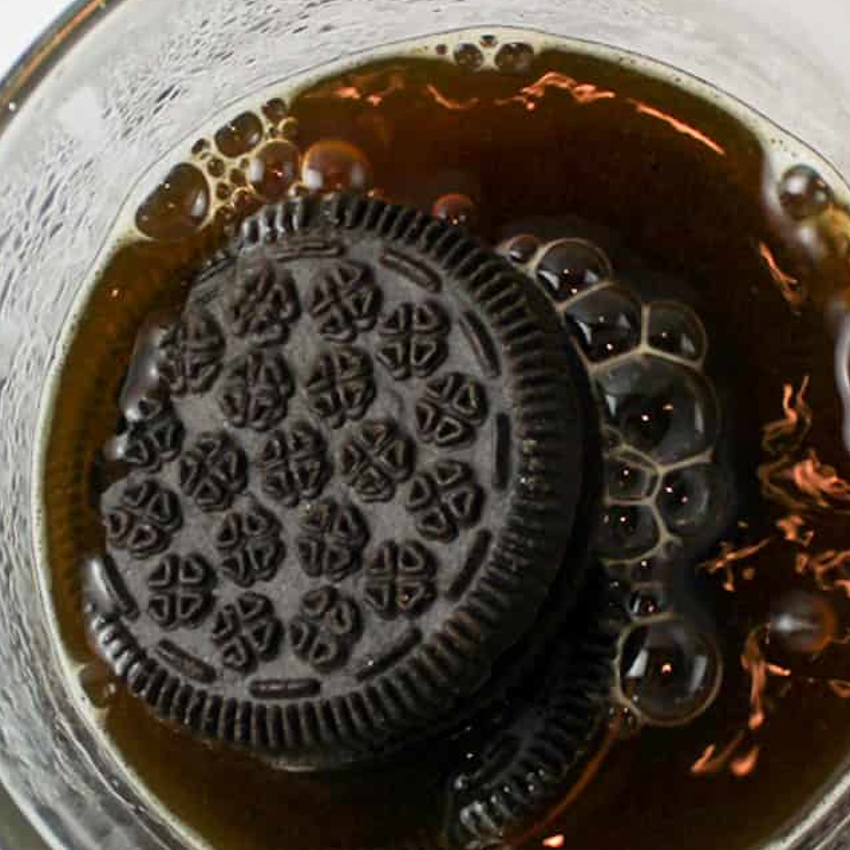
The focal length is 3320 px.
Query: Tell me the distance between the camera and the oreo cookie at (344, 487). Answer in mm. Reply in plain English.
Result: Close to 243 millimeters.
Query: How wide does the hand have to open to take the oreo cookie at (344, 487) (mm)? Reply in plain English.
Result: 41 millimeters or so.
